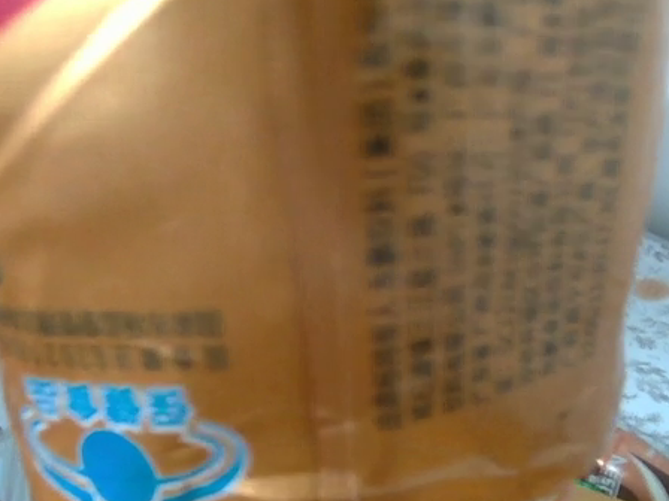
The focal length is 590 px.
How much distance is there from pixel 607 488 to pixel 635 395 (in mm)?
139

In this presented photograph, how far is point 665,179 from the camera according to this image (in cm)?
73.5

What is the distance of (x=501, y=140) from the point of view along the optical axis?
0.169ft

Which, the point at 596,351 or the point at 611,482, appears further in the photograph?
the point at 611,482

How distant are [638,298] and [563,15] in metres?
0.669

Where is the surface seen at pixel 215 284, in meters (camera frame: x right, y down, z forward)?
(-0.009, 0.002, 0.042)

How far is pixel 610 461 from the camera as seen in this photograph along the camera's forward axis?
0.431 meters

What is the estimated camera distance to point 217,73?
4.1 cm

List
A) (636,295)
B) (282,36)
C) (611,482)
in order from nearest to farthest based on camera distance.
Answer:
(282,36) < (611,482) < (636,295)

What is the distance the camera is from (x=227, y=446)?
0.049 meters

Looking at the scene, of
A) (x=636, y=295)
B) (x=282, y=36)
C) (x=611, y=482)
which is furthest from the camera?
(x=636, y=295)

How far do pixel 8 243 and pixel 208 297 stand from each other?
0.049 feet

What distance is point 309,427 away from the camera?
0.049 meters

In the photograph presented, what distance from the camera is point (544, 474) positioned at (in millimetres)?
60

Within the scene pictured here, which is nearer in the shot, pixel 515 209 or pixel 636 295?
pixel 515 209

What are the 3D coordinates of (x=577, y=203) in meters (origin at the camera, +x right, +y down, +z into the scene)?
(0.023, -0.004, 0.056)

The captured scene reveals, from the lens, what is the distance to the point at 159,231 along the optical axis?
4.2cm

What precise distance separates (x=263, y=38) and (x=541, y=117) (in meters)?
0.026

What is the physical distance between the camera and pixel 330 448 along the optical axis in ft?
0.164

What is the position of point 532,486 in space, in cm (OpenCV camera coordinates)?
(2.0, 2.4, 5.9)

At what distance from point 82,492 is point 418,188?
4.0 centimetres

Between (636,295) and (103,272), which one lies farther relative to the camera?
(636,295)

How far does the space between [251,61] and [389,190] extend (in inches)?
0.56
